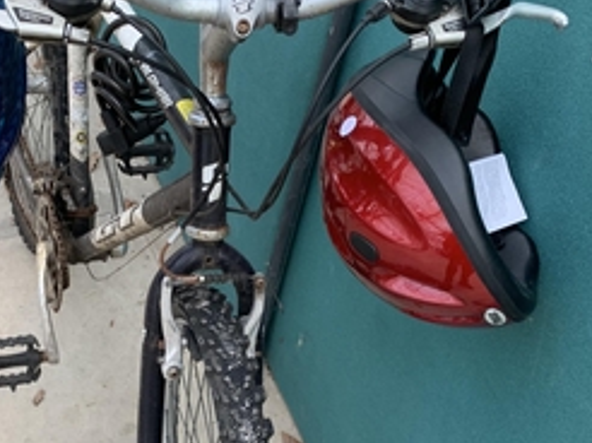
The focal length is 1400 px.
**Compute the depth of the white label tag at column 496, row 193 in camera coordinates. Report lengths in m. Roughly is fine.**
1.03 m

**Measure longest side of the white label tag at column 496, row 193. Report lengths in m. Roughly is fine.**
0.05 m

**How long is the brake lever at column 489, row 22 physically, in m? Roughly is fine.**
0.10 m

